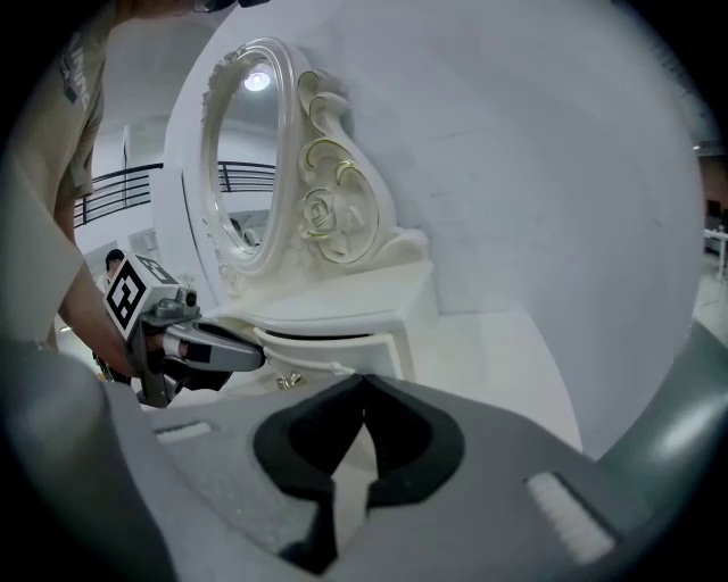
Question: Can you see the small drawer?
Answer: yes

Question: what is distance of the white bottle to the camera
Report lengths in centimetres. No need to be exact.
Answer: not found

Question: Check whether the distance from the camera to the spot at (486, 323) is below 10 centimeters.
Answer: no

